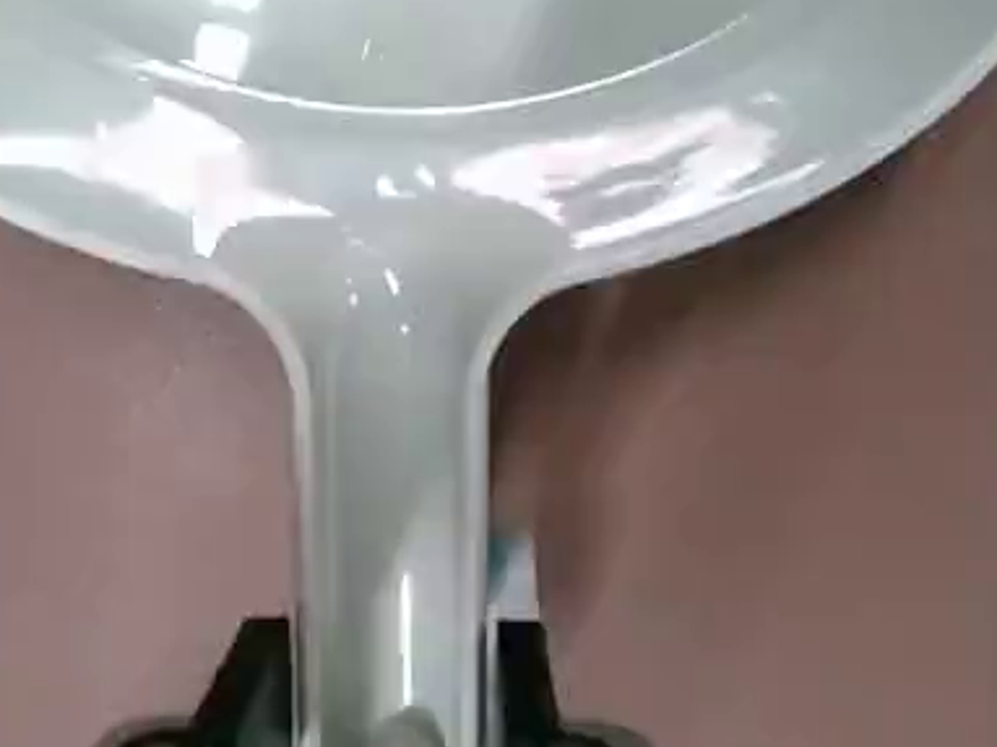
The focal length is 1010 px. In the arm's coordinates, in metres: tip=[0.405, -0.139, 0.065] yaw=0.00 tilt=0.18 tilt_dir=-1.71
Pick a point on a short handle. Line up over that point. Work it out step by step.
Short handle: pixel (394, 566)
Where the gripper would land: (396, 672)
Offset right in the image ~ 0.001 m
Offset up in the image ~ 0.023 m
Image right, in the arm's axes = (cos(yaw), sin(yaw)) = (cos(0.00), sin(0.00)) = (1.000, 0.000)
Image up, in the arm's axes = (-sin(yaw), cos(yaw)) = (0.000, 1.000)
Move = offset right * image right + offset up * image up = 0.001 * (1.000, 0.000) + 0.023 * (0.000, 1.000) = (0.001, 0.023) m
New position = tip + move = (0.405, -0.139) + (0.001, 0.023) = (0.406, -0.116) m
Length of the move = sqrt(0.001**2 + 0.023**2) = 0.023 m
Lined up already (within 0.02 m)? 0.023 >= 0.02, so no
